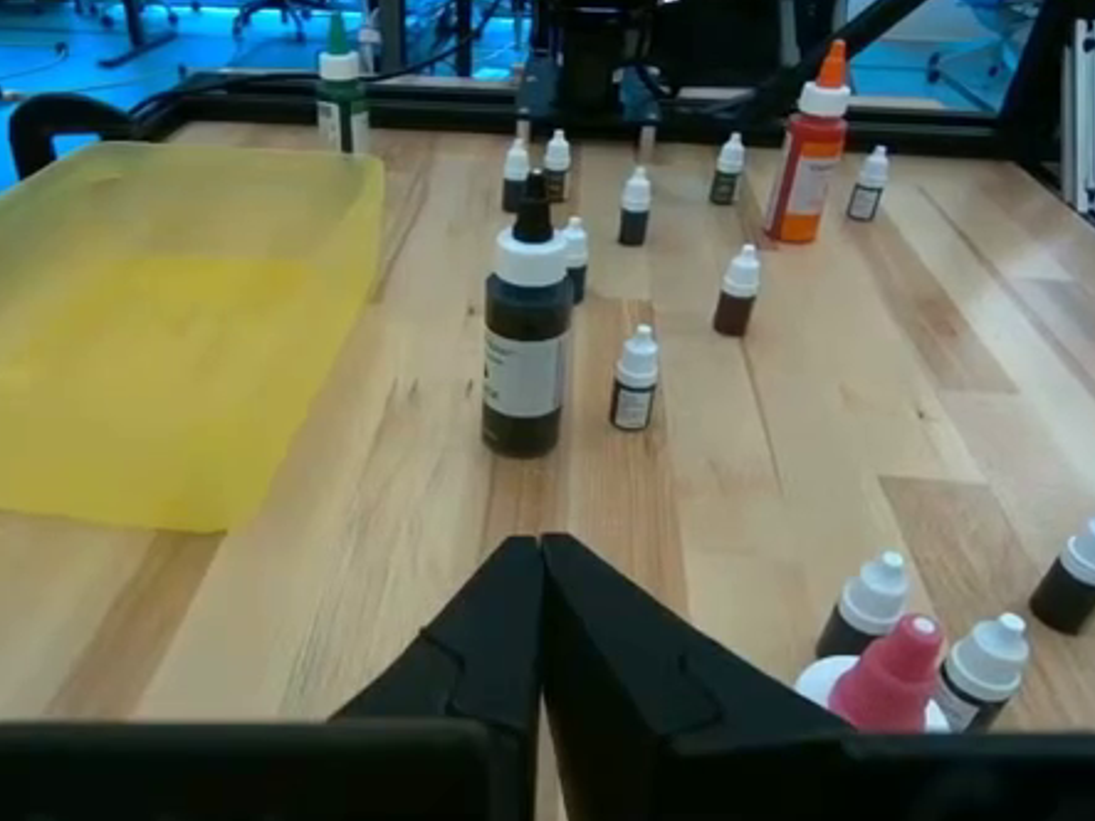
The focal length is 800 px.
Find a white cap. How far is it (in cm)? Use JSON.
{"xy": [989, 654], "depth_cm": 22.1}
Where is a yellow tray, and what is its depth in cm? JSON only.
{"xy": [72, 367], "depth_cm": 39.9}
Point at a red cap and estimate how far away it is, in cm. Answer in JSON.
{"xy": [886, 688], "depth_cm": 18.5}
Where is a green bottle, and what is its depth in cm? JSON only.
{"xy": [342, 92], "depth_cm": 54.5}
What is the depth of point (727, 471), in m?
0.343
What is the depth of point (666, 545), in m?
0.308
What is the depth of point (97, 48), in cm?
413.5
